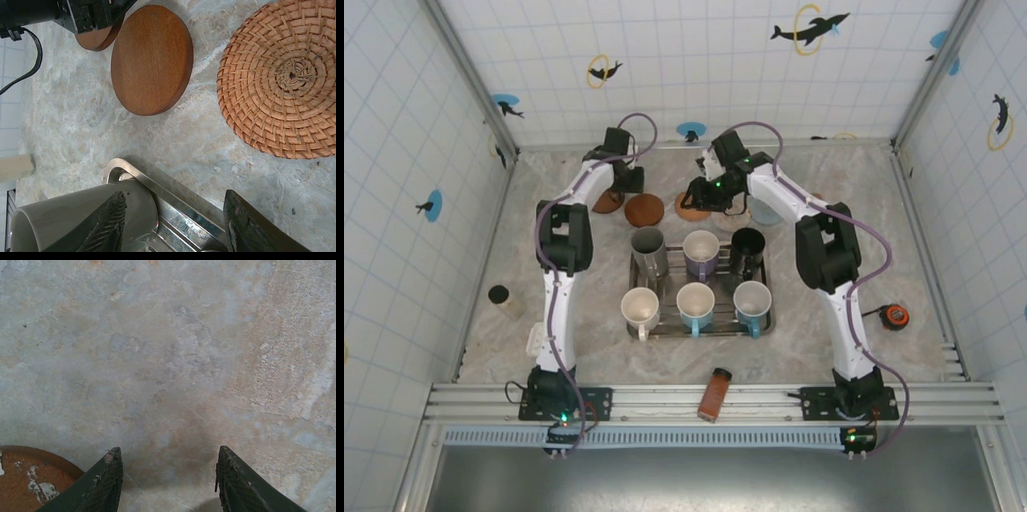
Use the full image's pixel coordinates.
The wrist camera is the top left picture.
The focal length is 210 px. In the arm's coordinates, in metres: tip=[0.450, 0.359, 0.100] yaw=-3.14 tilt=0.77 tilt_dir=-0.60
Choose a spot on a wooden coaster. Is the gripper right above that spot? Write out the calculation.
Wooden coaster: at (152, 57)
Going straight down, the gripper lands at: (243, 165)
Gap right in the image ≈ -0.085 m
Gap up in the image ≈ 0.096 m
Image right, in the arm's axes = (cos(yaw), sin(yaw)) = (cos(-3.14), sin(-3.14)) = (-1.000, -0.002)
Image up, in the arm's axes = (-sin(yaw), cos(yaw)) = (0.002, -1.000)
Move = gap right × image right + gap up × image up = -0.085 × (-1.000, -0.002) + 0.096 × (0.002, -1.000) = (0.085, -0.096) m
Target = tip + move = (0.450, 0.359) + (0.085, -0.096) = (0.535, 0.263) m
Length of the move = √(0.085² + (-0.096)²) = 0.128 m
Lined up (within 0.02 m)? 0.128 ≥ 0.02, so no
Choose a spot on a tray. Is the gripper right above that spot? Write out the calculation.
Tray: at (152, 183)
Going straight down, the gripper lands at: (243, 165)
Gap right in the image ≈ -0.089 m
Gap up in the image ≈ -0.031 m
Image right, in the arm's axes = (cos(yaw), sin(yaw)) = (cos(-3.14), sin(-3.14)) = (-1.000, -0.002)
Image up, in the arm's axes = (-sin(yaw), cos(yaw)) = (0.002, -1.000)
Move = gap right × image right + gap up × image up = -0.089 × (-1.000, -0.002) + (-0.031) × (0.002, -1.000) = (0.089, 0.031) m
Target = tip + move = (0.450, 0.359) + (0.089, 0.031) = (0.539, 0.390) m
Length of the move = √(0.089² + 0.031²) = 0.094 m
Lined up (within 0.02 m)? 0.094 ≥ 0.02, so no
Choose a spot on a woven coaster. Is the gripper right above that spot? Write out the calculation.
Woven coaster: at (283, 79)
Going straight down, the gripper lands at: (243, 165)
Gap right in the image ≈ 0.029 m
Gap up in the image ≈ 0.064 m
Image right, in the arm's axes = (cos(yaw), sin(yaw)) = (cos(-3.14), sin(-3.14)) = (-1.000, -0.002)
Image up, in the arm's axes = (-sin(yaw), cos(yaw)) = (0.002, -1.000)
Move = gap right × image right + gap up × image up = 0.029 × (-1.000, -0.002) + 0.064 × (0.002, -1.000) = (-0.029, -0.064) m
Target = tip + move = (0.450, 0.359) + (-0.029, -0.064) = (0.421, 0.295) m
Length of the move = √((-0.029)² + (-0.064)²) = 0.070 m
Lined up (within 0.02 m)? 0.070 ≥ 0.02, so no
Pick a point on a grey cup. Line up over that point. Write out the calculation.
Grey cup: at (63, 223)
Going straight down, the gripper lands at: (243, 165)
Gap right in the image ≈ -0.102 m
Gap up in the image ≈ -0.042 m
Image right, in the arm's axes = (cos(yaw), sin(yaw)) = (cos(-3.14), sin(-3.14)) = (-1.000, -0.002)
Image up, in the arm's axes = (-sin(yaw), cos(yaw)) = (0.002, -1.000)
Move = gap right × image right + gap up × image up = -0.102 × (-1.000, -0.002) + (-0.042) × (0.002, -1.000) = (0.102, 0.042) m
Target = tip + move = (0.450, 0.359) + (0.102, 0.042) = (0.552, 0.401) m
Length of the move = √(0.102² + 0.042²) = 0.110 m
Lined up to begin with (within 0.02 m)? 0.110 ≥ 0.02, so no
